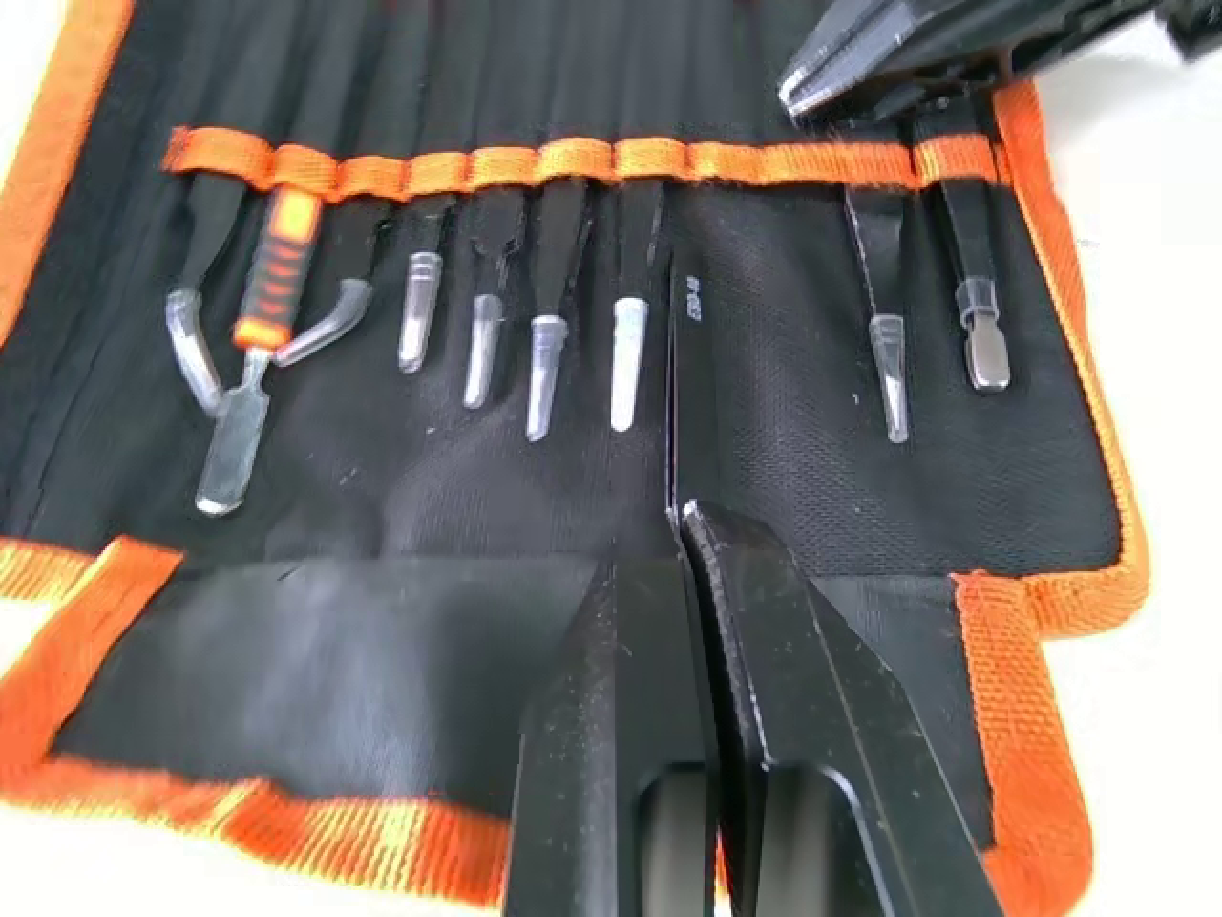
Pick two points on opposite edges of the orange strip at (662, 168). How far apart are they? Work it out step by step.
True span ≈ 17.3 cm
Edge pixels: (165, 164), (1001, 172)
Span in pixels = √((1001 − 165)² + (172 − 164)²) = 836 px
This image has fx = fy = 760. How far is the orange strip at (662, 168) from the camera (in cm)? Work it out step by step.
Depth = focal length × true span / span in pixels = 760 × 17.3 / 836 = 15.7 cm
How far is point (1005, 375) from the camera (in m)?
0.13
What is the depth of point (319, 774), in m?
0.10
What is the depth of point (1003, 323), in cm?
13.8
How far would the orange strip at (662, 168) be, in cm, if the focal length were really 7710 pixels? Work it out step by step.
Depth = focal length × true span / span in pixels = 7710 × 17.3 / 836 = 159.5 cm
